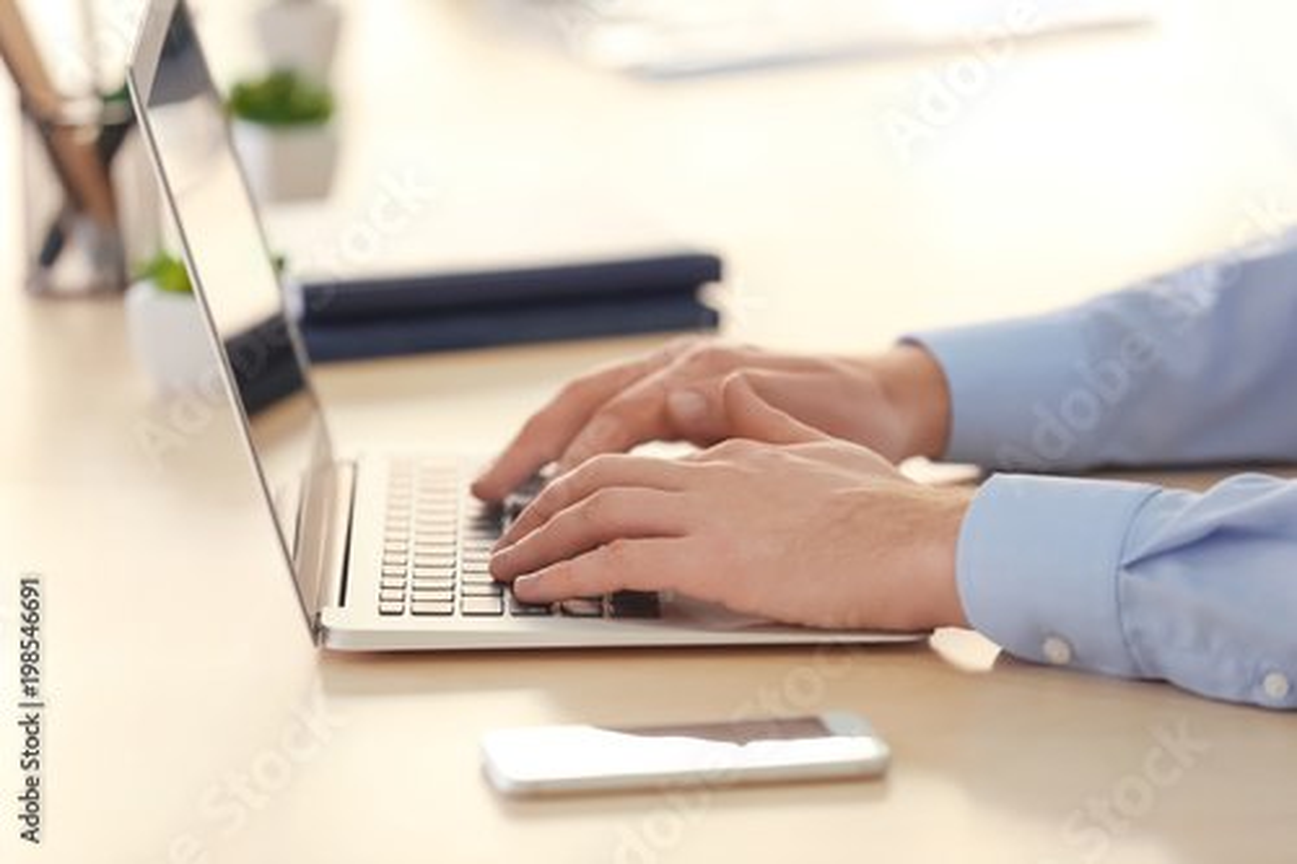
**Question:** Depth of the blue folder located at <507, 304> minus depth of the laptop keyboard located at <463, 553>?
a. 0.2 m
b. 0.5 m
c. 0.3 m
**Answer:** c

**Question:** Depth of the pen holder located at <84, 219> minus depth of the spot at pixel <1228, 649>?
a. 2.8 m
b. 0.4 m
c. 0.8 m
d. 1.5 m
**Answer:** b

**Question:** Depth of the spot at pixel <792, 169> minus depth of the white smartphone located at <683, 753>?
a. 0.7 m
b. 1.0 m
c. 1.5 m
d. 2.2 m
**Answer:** a

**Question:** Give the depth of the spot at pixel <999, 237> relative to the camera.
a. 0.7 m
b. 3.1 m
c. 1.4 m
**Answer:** c

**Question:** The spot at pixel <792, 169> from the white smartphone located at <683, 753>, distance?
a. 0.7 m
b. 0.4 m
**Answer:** a

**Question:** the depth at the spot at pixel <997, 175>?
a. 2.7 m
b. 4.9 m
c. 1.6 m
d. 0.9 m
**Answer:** c

